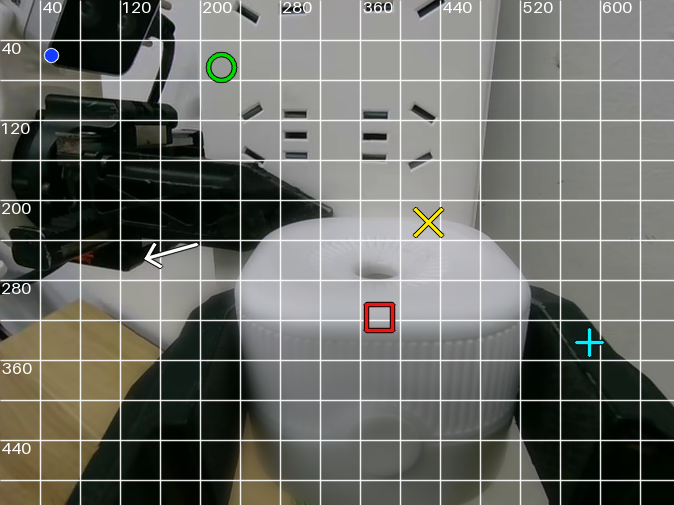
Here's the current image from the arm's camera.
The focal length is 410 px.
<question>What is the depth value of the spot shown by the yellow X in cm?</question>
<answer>~10.4 centimetres.</answer>
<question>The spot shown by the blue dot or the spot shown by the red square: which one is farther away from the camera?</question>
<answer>The spot shown by the blue dot.</answer>
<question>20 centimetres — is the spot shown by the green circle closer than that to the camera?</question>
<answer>Yes.</answer>
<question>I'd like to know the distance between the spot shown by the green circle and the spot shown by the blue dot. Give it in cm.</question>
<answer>~4.7 centimetres.</answer>
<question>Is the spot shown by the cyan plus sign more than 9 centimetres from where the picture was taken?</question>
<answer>No.</answer>
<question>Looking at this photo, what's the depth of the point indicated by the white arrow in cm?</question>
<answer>~13.9 centimetres.</answer>
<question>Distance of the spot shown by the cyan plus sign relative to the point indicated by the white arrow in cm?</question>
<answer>~12.9 centimetres.</answer>
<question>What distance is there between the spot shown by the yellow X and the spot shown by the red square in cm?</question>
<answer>~4.7 centimetres.</answer>
